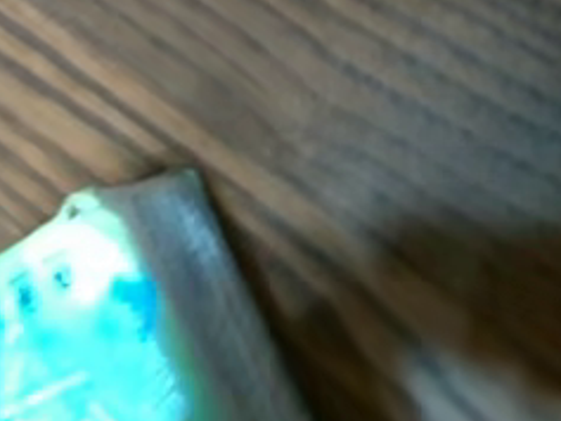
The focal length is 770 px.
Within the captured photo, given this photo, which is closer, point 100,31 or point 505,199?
point 505,199

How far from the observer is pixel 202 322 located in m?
0.11

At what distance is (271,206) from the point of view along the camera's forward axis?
12.2 centimetres

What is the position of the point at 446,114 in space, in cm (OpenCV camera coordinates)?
(2.3, -1.3, 10.7)

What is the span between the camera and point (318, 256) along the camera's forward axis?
119mm

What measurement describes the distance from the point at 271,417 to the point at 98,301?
32mm

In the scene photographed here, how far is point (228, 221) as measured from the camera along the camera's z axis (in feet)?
0.41

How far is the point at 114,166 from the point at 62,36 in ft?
0.08

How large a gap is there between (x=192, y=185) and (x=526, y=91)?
2.07 inches

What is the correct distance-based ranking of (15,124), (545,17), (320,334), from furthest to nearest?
(15,124)
(320,334)
(545,17)

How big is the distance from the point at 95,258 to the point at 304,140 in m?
0.04

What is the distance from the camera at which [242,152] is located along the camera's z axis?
122 mm

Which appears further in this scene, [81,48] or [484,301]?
[81,48]

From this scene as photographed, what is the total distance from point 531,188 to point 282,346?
4.7 cm

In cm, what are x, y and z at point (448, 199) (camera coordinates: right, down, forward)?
(2.4, -0.1, 10.9)

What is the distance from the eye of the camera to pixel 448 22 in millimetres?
106

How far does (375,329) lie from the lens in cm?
11.7

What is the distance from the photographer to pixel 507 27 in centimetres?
10.2

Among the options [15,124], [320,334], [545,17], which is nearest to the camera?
[545,17]

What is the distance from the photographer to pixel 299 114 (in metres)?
0.12

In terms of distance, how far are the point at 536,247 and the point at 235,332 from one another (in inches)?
1.78

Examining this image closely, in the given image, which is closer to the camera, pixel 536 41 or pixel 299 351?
pixel 536 41

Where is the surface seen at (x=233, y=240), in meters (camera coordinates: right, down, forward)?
(-0.008, 0.005, 0.126)
